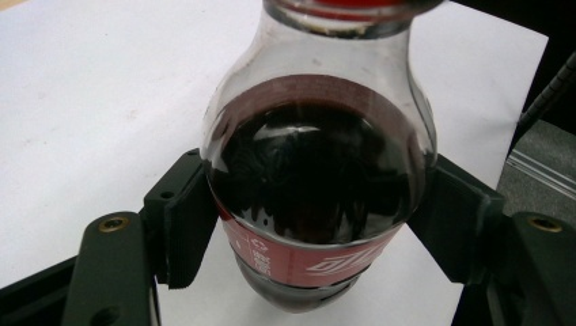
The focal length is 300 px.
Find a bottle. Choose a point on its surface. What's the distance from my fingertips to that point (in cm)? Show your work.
Where the fingertips would meet: pixel (313, 182), depth ≈ 11.4 cm
Bottle: pixel (318, 148), depth ≈ 6.5 cm
Forward = object depth - fingertip depth = 6.5 - 11.4 = -4.9 cm
Right of the fingertips ≈ -0.3 cm
Down from the fingertips ≈ -1.1 cm
Distance = sqrt(forward^2 + right^2 + down^2) = sqrt((-4.9)^2 + (-0.3)^2 + (-1.1)^2) = 5.0 cm
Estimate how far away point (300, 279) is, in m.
0.088
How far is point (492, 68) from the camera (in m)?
0.314
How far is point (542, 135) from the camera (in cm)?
111.1
